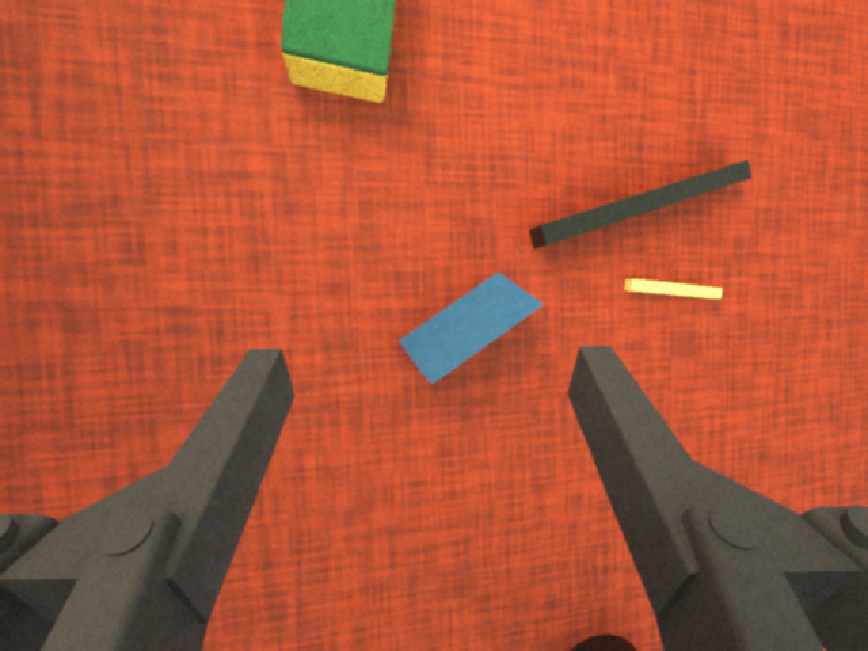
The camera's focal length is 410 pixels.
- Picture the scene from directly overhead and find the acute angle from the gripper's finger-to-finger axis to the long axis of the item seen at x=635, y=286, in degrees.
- 5°
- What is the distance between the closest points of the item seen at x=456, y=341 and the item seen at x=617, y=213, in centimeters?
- 3.4 centimetres
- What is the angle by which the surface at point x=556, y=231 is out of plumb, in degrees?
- 90°
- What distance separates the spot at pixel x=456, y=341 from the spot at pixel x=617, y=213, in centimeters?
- 15.7 centimetres
